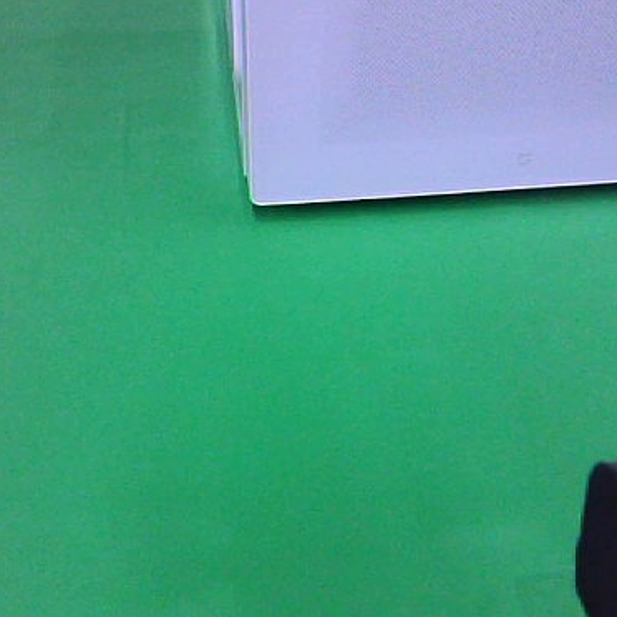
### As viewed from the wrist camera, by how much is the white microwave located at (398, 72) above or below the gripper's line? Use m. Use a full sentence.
In the end effector frame, the vertical misalignment between the approach axis and the white microwave is 0.036 meters up.

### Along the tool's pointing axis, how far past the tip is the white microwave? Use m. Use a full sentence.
The along-axis distance from the fingertips to the white microwave works out to 0.375 meters.

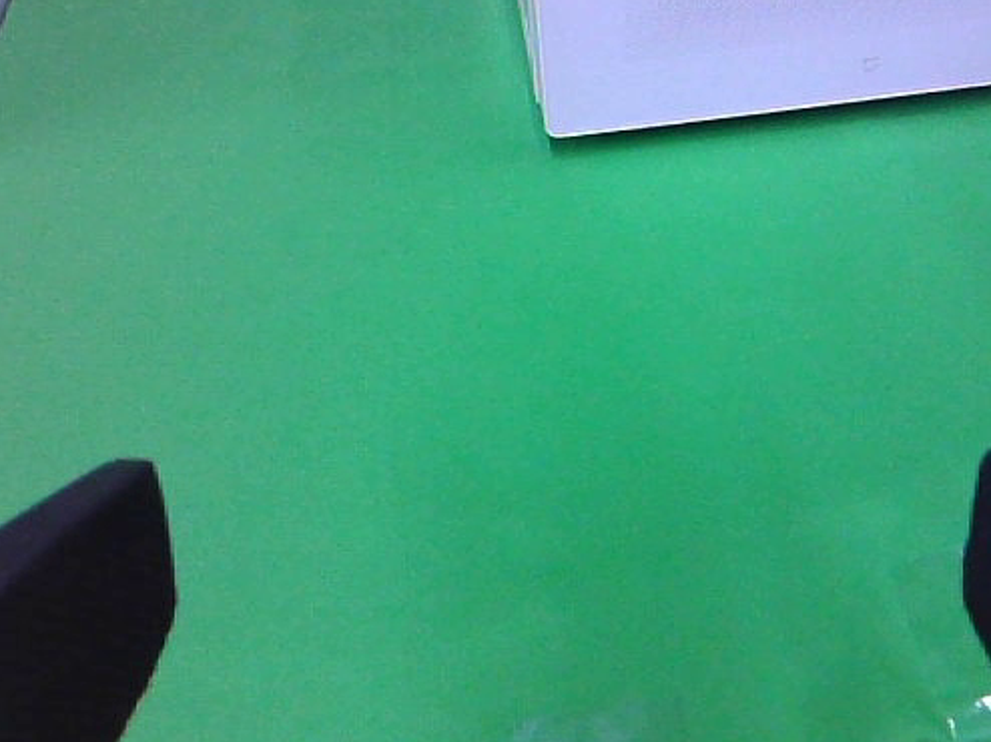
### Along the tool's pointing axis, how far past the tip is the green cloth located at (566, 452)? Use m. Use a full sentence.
The along-axis distance from the fingertips to the green cloth works out to 0.255 meters.

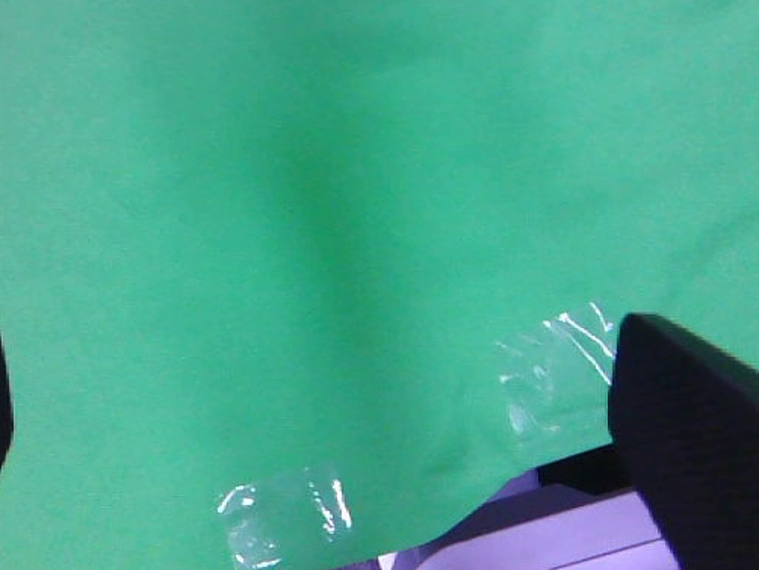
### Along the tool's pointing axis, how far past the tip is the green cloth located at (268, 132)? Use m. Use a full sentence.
The along-axis distance from the fingertips to the green cloth works out to 0.224 meters.

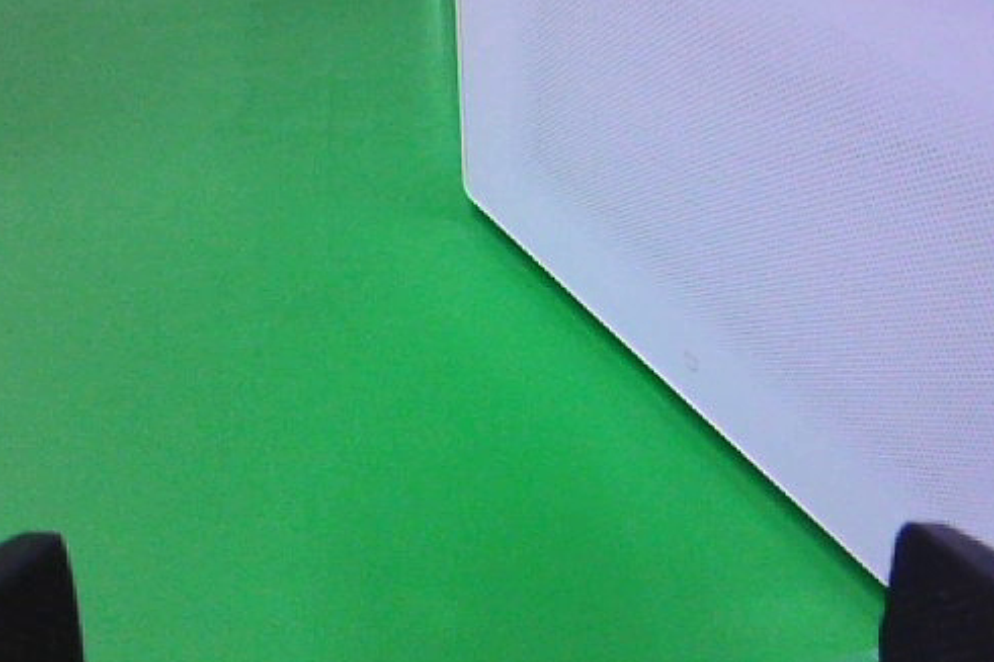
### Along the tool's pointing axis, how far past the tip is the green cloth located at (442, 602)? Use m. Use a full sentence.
The along-axis distance from the fingertips to the green cloth works out to 0.225 meters.

